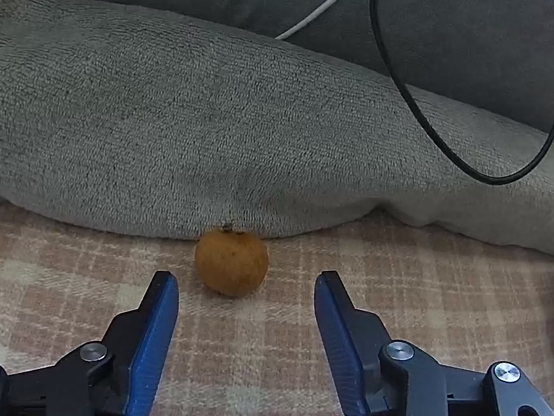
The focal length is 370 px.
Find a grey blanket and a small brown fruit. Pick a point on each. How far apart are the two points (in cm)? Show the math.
Grey blanket: pixel (94, 114), depth ≈ 13.7 cm
Small brown fruit: pixel (231, 258), depth ≈ 13.7 cm
Offset in the image plane ≈ 7.8 cm
Depth offset = 13.7 - 13.7 = 0.0 cm
Straight-line distance = √(offset in the image plane² + depth offset²) = √(7.8² + 0.0²) = 7.8 cm
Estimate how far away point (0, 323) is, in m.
0.12
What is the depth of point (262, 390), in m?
0.13
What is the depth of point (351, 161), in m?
0.15
